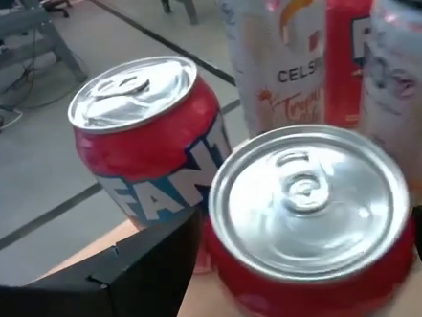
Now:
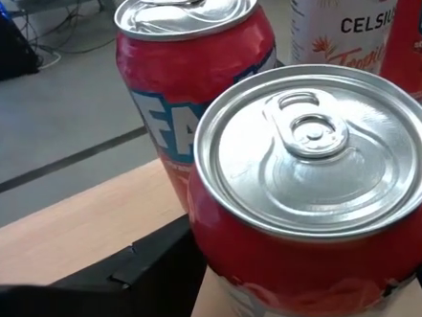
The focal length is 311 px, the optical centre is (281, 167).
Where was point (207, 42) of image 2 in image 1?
[155, 125]
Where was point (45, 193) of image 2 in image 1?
[24, 257]
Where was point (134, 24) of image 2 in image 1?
[87, 119]
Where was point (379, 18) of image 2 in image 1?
[310, 65]
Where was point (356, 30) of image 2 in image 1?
[292, 78]
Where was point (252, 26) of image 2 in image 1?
[196, 100]
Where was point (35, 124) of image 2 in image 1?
[4, 186]
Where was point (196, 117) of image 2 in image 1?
[158, 188]
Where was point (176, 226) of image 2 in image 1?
on the gripper
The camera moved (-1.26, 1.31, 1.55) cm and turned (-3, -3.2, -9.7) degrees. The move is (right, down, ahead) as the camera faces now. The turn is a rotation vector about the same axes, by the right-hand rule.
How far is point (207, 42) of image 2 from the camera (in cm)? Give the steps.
In image 1: (155, 125)
Lens distortion: small
With the camera's turn undone = (155, 125) rotated by (3, 3.2, 9.7) degrees = (184, 90)
Disparity in y = 90 - 42 = 48 px
Pixels from centre = 90 - 167 = -77 px
Depth = (focal length × move down - pixels from centre × move ahead) / disparity = (311 × 1.31 - (-77) × 1.55) / 48 = (407.41 - (-119.35)) / 48 = 526.76 / 48 = 11.0 cm
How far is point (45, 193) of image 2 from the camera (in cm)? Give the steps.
In image 1: (24, 257)
Lens distortion: too large to triangulate
Estimated depth ≈ 148.0 cm
